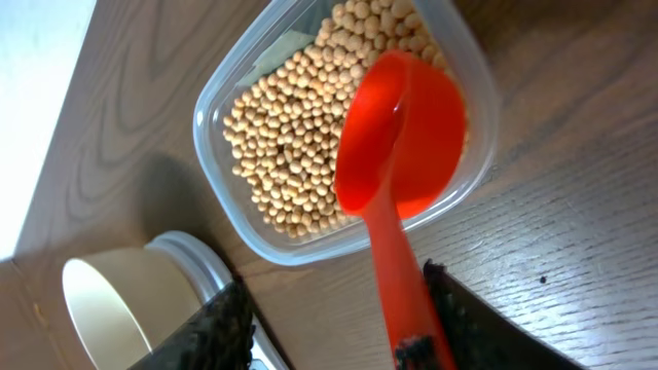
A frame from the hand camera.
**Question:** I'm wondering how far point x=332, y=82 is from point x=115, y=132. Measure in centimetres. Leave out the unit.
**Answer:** 33.6

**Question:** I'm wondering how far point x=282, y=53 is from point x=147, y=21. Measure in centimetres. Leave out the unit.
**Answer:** 21.1

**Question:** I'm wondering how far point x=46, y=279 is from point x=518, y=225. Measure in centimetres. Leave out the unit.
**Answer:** 94.5

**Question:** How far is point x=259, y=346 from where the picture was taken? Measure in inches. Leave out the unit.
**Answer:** 12.7

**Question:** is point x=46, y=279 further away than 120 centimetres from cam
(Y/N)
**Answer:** N

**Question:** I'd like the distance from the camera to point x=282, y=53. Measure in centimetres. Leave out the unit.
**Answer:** 17.4

